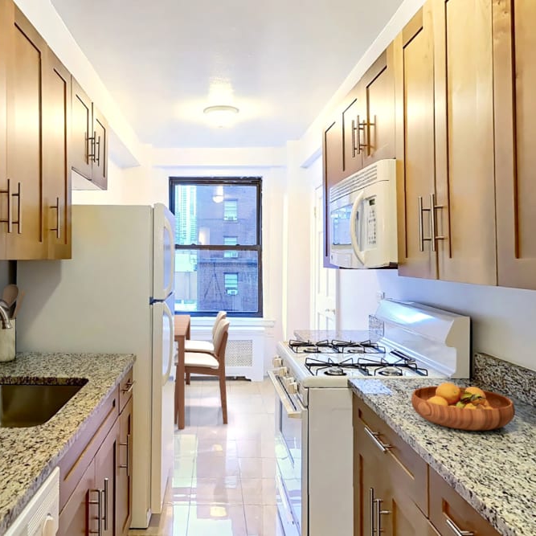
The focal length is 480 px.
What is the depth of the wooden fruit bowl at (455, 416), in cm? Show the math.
Edges: (411, 403), (514, 413)
True size ~ 29.2 cm
Apparent size = sqrt((514 - 411)**2 + (413 - 403)**2) = 103 px
Depth = focal length * true size / apparent size = 480 * 29.2 / 103 = 136.1 cm
